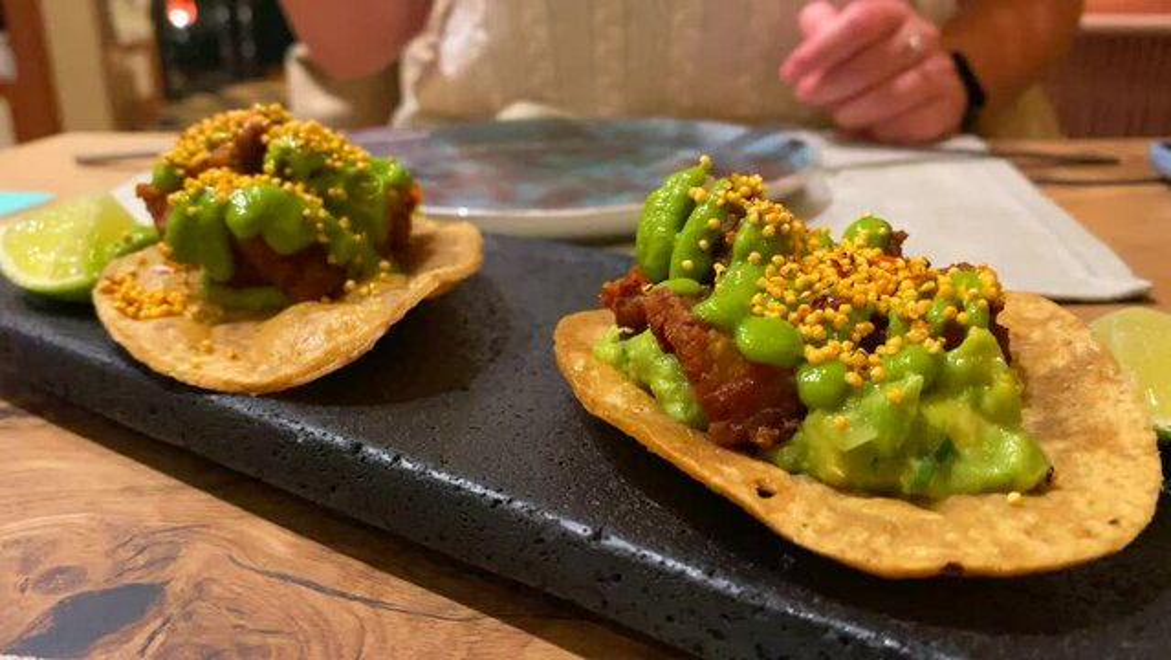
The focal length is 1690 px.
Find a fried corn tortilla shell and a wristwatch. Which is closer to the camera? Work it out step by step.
Fried corn tortilla shell: at (284, 329), depth: about 53.3 cm
Wristwatch: at (970, 92), depth: about 83.0 cm
Depths: 53.3 < 83.0
Answer: fried corn tortilla shell
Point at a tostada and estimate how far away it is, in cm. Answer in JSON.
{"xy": [273, 255], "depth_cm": 54.5}
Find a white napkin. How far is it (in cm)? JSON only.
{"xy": [975, 219], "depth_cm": 68.0}
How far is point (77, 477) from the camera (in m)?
0.511
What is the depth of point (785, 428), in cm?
45.6
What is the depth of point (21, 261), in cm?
58.0
